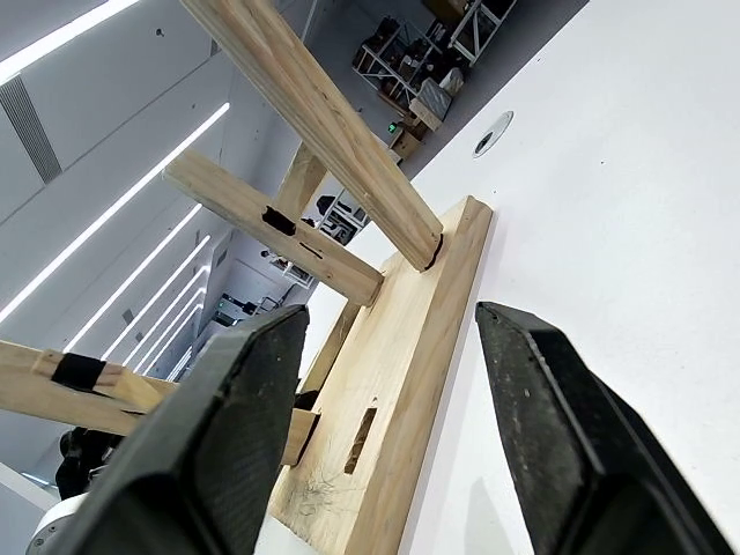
(1) Tell me if the point at <483, 522> is nearer to the camera than 2 inches. Answer yes or no.
Solution: No
(2) Checking: how far is the point at <559, 313> from the point at <182, 180>, in inches? A rough figure will do. Tell me briefly.
Solution: Close to 11 inches.
(3) distance camera the point at <338, 325>
Answer in inches. A rough figure will do. Tell me briefly.
Solution: 16 inches.
(4) Estimate, in the real 3D scene, the distance from the point at <602, 278> to the point at <439, 290>. Answer in inches. A rough figure will do. Tell me briefly.
Solution: roughly 4 inches
(5) What's the depth to the point at <559, 313>, in inches? A rough figure will do. Answer in a sentence.
Solution: I'd estimate 6 inches.
(6) Estimate how far from the lens the point at <602, 278> is. Answer in inches. A rough figure will do. Tell me briefly.
Solution: Looks like 6 inches.
(7) Give me the depth of the point at <423, 369>. Answer in inches. A rough figure will do. Tell me briefly.
Solution: Estimated at 8 inches.
(8) Work out how far the point at <439, 290> is from the camera's viewpoint. Answer in inches. A rough figure will do. Tell me briefly.
Solution: About 9 inches.
